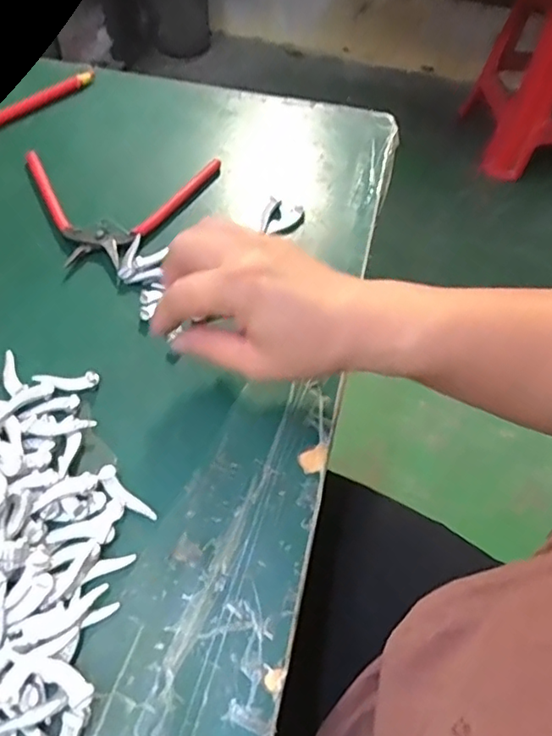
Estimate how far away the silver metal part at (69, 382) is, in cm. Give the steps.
Edge pixels: (32, 381), (99, 376)
Actual size parallel to the image plane ≈ 4.0 cm
Size in the image = sqrt((99 - 32)^2 + (381 - 376)^2) = 67 px
Focal length ≈ 570 px
Distance from the camera = focal length * actual size / size in the image = 570 * 4.0 / 67 = 34.0 cm
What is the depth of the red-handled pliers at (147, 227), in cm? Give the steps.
Edge pixels: (25, 163), (219, 172)
Actual size parallel to the image plane ≈ 14.5 cm
Size in the image = sqrt((219 - 25)^2 + (172 - 163)^2) = 194 px
Distance from the camera = focal length * actual size / size in the image = 570 * 14.5 / 194 = 42.6 cm
